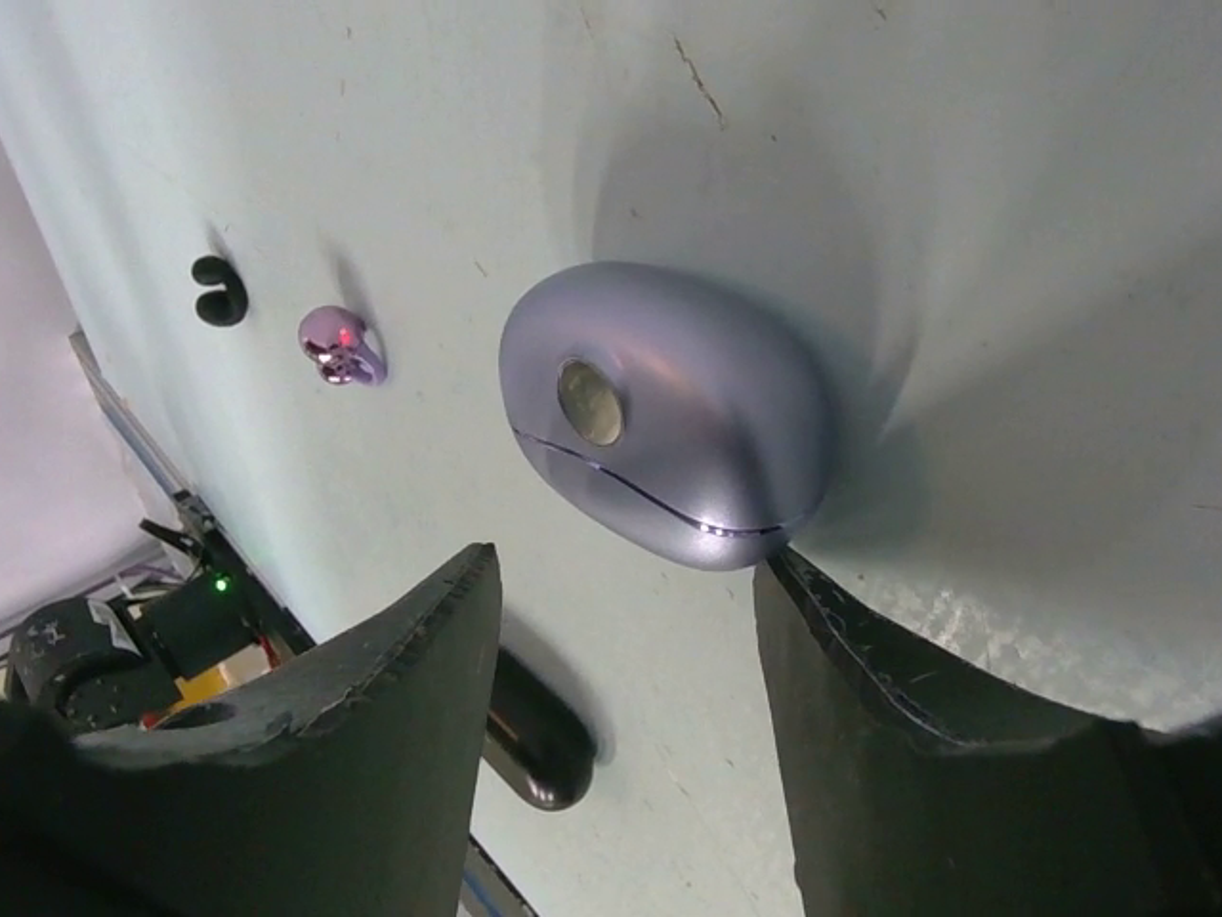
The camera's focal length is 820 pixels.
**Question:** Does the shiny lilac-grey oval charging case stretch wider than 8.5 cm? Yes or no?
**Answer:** no

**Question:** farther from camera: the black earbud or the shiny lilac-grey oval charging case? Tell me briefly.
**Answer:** Probably the black earbud.

